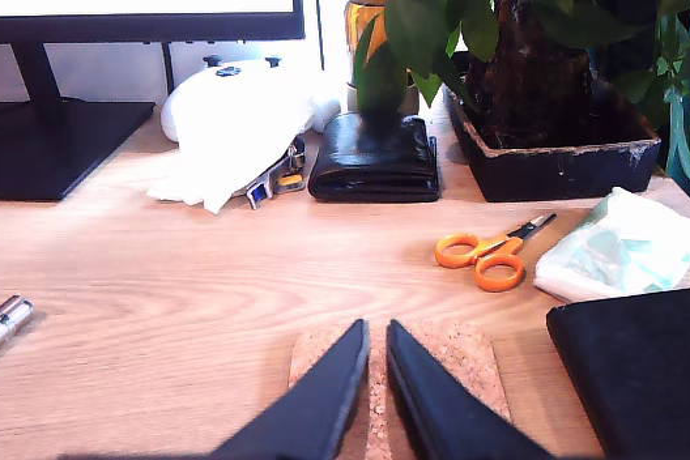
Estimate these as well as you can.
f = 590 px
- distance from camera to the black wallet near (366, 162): 43 cm
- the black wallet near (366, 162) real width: 9 cm
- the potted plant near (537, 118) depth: 47 cm
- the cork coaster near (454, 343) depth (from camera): 30 cm
